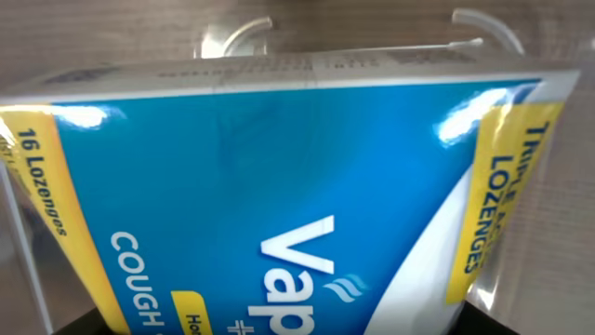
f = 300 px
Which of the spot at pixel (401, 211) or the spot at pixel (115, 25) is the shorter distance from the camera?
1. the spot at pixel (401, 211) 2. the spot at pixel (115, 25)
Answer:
1. the spot at pixel (401, 211)
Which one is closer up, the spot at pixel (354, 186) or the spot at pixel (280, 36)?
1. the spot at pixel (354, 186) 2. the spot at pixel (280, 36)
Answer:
1. the spot at pixel (354, 186)
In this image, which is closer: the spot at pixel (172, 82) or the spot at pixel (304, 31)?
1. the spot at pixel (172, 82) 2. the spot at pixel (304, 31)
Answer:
1. the spot at pixel (172, 82)
